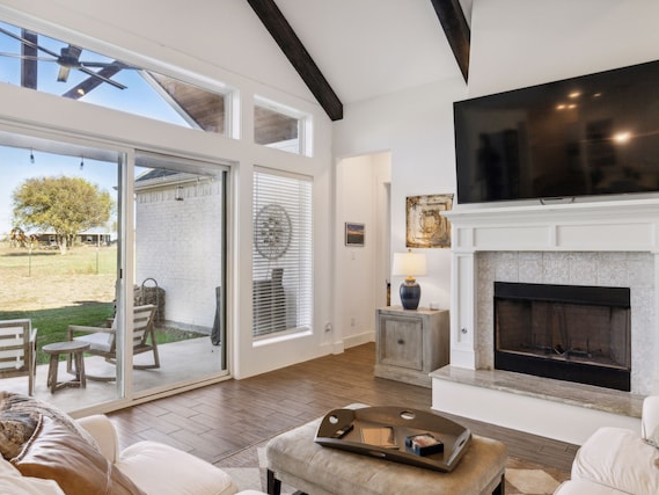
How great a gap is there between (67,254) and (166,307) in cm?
99

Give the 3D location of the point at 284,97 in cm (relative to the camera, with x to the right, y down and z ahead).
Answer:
(-52, -172, 512)

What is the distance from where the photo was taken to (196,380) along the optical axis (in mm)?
4345

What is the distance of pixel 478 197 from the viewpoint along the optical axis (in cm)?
395

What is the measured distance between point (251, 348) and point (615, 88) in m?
3.98

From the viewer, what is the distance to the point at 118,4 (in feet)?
12.0

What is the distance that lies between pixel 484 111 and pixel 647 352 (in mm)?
2288

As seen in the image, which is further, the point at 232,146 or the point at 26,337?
the point at 232,146

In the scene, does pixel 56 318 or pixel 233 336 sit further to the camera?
pixel 233 336

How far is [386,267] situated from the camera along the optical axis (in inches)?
269

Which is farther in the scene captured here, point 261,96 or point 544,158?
point 261,96

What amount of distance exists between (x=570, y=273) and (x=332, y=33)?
3453mm

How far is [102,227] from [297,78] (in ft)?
9.42

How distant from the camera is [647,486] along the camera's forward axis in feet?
5.54

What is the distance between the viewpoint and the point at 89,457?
3.81 ft

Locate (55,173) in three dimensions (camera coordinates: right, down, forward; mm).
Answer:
(-2101, -567, 3411)

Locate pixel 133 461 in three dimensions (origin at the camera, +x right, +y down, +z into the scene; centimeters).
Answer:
(-81, 88, 183)

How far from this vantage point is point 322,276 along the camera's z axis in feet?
18.5

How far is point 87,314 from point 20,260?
0.65 metres

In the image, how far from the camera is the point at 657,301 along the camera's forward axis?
10.2 ft

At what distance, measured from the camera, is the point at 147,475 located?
5.63 feet
